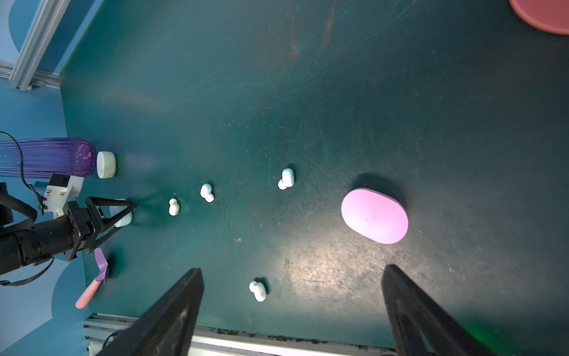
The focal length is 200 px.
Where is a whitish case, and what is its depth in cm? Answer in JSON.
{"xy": [105, 163], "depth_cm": 46.0}
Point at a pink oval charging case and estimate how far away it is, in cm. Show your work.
Location: (374, 215)
Opposite edges: (365, 236), (384, 194)
Apparent span = sqrt((384 - 365)^2 + (236 - 194)^2) = 46 px
Physical span ≈ 4.0 cm
Distance from the camera = focal length * physical span / apparent span = 200 * 4.0 / 46 = 17.4 cm
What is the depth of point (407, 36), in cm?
19.1
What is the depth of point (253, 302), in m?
0.29
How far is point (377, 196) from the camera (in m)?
0.18
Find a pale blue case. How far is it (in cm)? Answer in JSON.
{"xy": [124, 222], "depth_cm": 42.9}
